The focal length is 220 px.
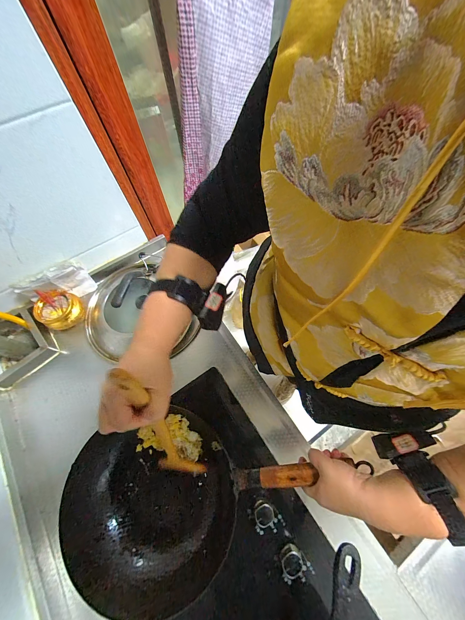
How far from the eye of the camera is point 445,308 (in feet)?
0.47

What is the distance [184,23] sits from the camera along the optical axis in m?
0.47

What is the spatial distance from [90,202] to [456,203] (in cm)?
65.9

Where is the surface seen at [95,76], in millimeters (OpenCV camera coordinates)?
(-300, -510, 488)

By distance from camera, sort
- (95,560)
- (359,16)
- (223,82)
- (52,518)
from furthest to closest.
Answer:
(223,82) > (52,518) > (95,560) > (359,16)

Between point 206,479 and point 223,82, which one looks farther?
point 223,82

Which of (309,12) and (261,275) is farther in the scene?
(261,275)

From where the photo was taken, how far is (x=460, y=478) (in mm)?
250

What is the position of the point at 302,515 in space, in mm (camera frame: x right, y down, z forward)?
(170, 501, 545)

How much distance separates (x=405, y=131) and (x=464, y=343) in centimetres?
14.2

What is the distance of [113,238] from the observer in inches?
25.77

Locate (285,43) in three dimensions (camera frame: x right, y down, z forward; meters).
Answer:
(0.031, -0.158, 0.132)

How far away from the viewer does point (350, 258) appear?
0.16m

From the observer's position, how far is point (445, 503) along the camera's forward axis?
249 millimetres

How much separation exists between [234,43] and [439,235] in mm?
720

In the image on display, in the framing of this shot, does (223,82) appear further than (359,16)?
Yes

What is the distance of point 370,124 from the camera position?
0.415 ft

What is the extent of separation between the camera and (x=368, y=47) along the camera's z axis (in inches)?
4.45

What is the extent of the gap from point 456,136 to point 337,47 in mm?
77

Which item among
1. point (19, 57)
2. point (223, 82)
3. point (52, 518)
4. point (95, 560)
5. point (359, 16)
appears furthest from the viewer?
point (223, 82)

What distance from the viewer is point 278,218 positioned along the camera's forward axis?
0.17 metres

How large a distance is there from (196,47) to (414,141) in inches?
25.93

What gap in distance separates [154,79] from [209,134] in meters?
1.59
